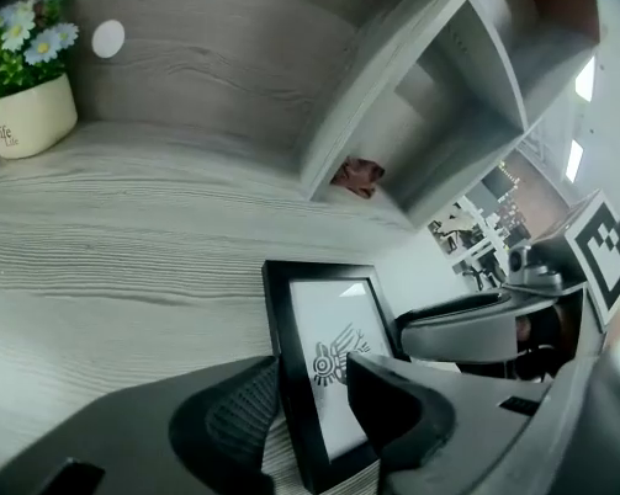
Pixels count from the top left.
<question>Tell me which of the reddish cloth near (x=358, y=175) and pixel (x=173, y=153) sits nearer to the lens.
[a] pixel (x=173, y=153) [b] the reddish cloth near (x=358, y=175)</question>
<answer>[a] pixel (x=173, y=153)</answer>
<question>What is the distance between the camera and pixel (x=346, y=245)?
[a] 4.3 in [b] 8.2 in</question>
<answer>[b] 8.2 in</answer>
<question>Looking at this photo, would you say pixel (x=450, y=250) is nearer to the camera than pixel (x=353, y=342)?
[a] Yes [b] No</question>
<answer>[b] No</answer>
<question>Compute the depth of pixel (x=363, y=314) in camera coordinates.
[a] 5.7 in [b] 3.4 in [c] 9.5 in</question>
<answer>[a] 5.7 in</answer>
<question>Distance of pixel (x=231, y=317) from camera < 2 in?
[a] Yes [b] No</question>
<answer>[b] No</answer>
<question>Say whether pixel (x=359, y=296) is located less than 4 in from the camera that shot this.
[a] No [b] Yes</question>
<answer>[a] No</answer>
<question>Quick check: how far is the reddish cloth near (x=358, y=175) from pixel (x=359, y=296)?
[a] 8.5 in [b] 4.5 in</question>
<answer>[a] 8.5 in</answer>
